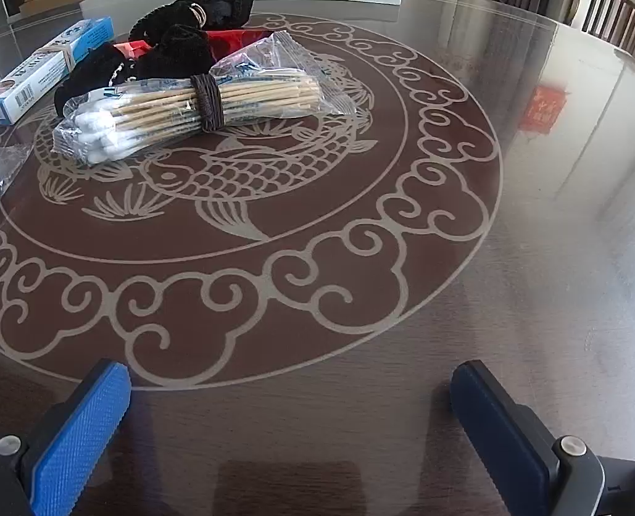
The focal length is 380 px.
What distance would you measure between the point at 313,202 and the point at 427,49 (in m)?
0.206

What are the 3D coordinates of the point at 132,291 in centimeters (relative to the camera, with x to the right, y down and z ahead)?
(-6.8, 1.2, 12.9)

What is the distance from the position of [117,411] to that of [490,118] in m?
0.246

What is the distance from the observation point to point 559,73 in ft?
0.934

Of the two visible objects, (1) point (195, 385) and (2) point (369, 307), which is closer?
(1) point (195, 385)

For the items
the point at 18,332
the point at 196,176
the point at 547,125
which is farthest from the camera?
the point at 547,125

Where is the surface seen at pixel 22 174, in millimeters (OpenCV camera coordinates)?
(-166, -47, 164)

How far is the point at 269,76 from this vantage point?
0.174m

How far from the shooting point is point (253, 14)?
30.0cm

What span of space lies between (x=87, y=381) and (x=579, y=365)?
171 millimetres

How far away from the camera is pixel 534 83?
10.13 inches

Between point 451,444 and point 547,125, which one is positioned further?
point 547,125

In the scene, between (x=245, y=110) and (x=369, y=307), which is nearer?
(x=369, y=307)

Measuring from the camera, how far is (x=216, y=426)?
0.342ft

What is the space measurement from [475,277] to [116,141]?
16.5 centimetres

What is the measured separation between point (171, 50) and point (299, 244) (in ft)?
0.419

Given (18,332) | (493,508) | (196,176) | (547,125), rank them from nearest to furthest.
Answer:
(493,508), (18,332), (196,176), (547,125)

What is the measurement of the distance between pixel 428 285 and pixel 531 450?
0.079 meters

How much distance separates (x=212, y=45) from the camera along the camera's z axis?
200mm

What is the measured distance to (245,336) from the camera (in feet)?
0.402

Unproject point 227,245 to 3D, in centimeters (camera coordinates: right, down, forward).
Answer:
(-3.4, -0.5, 14.3)

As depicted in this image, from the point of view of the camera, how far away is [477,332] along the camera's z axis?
127mm

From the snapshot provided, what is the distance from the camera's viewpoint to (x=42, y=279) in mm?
128
